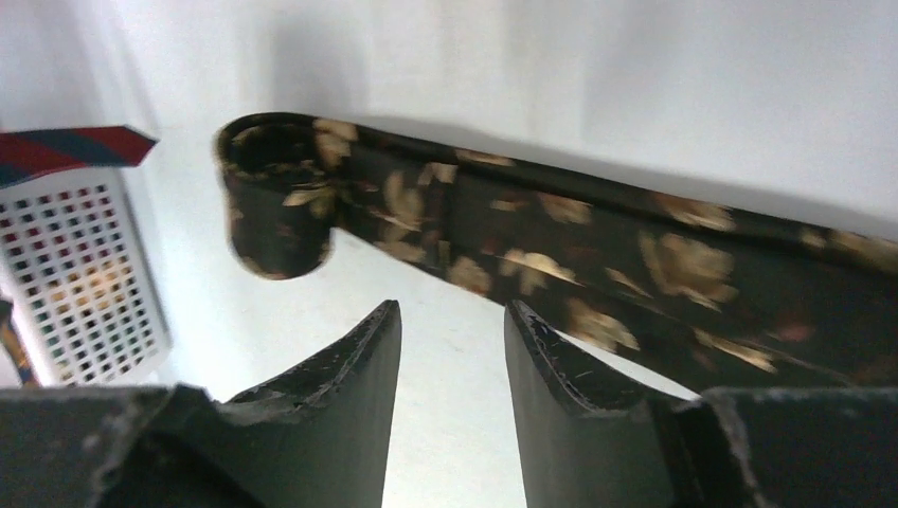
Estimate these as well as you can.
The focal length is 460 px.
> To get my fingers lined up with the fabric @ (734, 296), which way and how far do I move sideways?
9.4cm right
